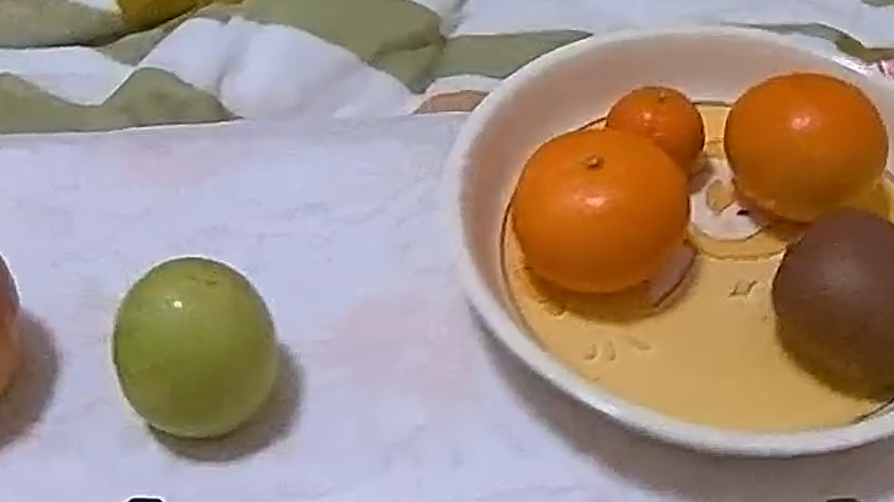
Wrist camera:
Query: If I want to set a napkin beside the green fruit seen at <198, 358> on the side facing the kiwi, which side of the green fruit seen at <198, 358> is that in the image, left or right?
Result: right
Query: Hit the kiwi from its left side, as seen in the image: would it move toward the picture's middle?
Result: no
